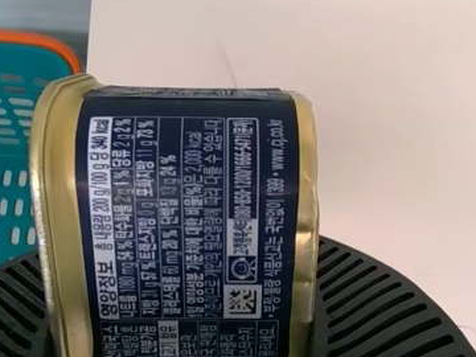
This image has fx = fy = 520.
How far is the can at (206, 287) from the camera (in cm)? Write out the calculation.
Physical size ≈ 4.9 cm
Edge pixels: (46, 292), (315, 284)
Size in the image = √((315 - 46)² + (292 - 284)²) = 269 px
Depth = focal length · physical size / size in the image = 520 · 4.9 / 269 = 9.5 cm
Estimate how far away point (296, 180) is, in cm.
9.0
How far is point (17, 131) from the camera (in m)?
0.58
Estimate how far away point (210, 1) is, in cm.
44.6
